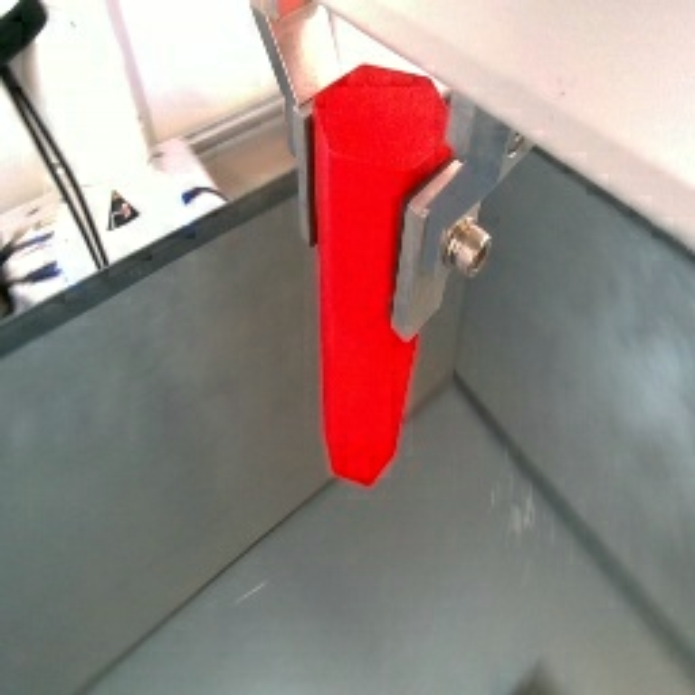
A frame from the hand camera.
[request] What's the distance from my viewpoint to the point at x=196, y=283? Round it.
[reply] The distance from the camera to the point at x=196, y=283 is 0.36 m.
[request] What's the distance from my viewpoint to the point at x=213, y=142? Round it.
[reply] The distance from the camera to the point at x=213, y=142 is 0.78 m.
[request] What's the distance from my viewpoint to the point at x=386, y=210? Round it.
[reply] The distance from the camera to the point at x=386, y=210 is 0.13 m.
[request] What's the distance from my viewpoint to the point at x=112, y=538? Round it.
[reply] The distance from the camera to the point at x=112, y=538 is 0.35 m.
[request] What's the distance from my viewpoint to the point at x=435, y=614? Round it.
[reply] The distance from the camera to the point at x=435, y=614 is 0.38 m.
[request] What's the distance from my viewpoint to the point at x=161, y=156? Round it.
[reply] The distance from the camera to the point at x=161, y=156 is 0.71 m.
[request] Report the depth value at the point at x=118, y=612. Round it.
[reply] The depth at the point at x=118, y=612 is 0.35 m.
[request] Judging from the image, how far is the point at x=213, y=142 from the point at x=386, y=210? Round it.
[reply] Going straight from the point at x=213, y=142 to the point at x=386, y=210 covers 0.74 m.
